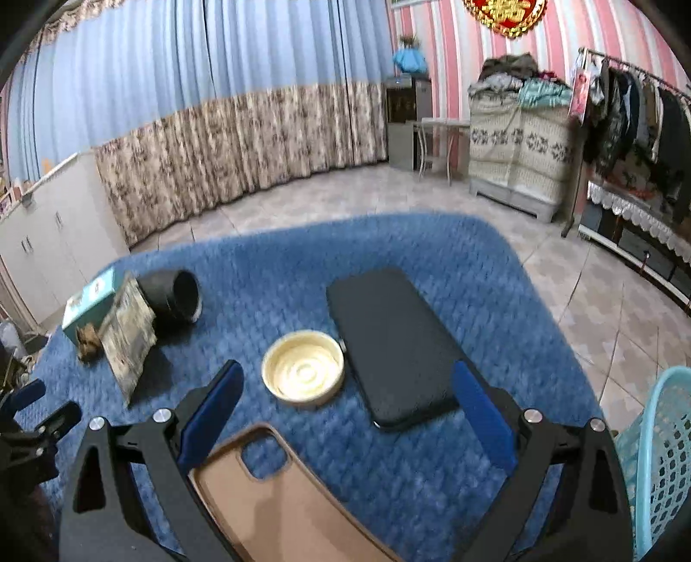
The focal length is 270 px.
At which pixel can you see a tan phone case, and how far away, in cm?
(281, 496), 12.1 cm

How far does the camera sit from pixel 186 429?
0.198 feet

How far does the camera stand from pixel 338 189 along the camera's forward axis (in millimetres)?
2138

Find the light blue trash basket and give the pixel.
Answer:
(660, 466)

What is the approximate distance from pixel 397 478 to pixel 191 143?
7.788 ft

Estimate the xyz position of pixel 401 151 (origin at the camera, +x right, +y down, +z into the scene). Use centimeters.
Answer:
(57.6, -137.8, 250.7)

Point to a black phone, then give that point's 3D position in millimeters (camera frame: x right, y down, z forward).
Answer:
(393,346), at (35, 46, 194)

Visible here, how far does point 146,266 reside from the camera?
357 millimetres

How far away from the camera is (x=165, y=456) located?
0.046 meters

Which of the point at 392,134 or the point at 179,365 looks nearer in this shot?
the point at 179,365

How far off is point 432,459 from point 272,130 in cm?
254.4

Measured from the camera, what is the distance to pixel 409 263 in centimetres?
28.4

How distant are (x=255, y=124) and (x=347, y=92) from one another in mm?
990

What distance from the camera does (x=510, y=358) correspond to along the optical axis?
180 mm

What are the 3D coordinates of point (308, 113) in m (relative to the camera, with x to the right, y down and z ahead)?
(-0.359, -1.612, 2.144)

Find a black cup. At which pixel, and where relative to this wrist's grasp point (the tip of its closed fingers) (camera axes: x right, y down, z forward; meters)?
(172, 294), offset (-0.172, -0.026, 0.092)

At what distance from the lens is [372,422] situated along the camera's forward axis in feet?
0.524

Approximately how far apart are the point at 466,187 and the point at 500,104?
0.848m

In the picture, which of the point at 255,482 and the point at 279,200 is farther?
the point at 279,200

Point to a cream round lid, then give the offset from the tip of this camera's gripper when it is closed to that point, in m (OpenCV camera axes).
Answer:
(302, 368), offset (-0.034, 0.027, 0.062)

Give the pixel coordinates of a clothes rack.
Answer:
(638, 113)

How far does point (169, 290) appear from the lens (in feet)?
0.721

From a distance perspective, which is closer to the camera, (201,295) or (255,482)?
(255,482)
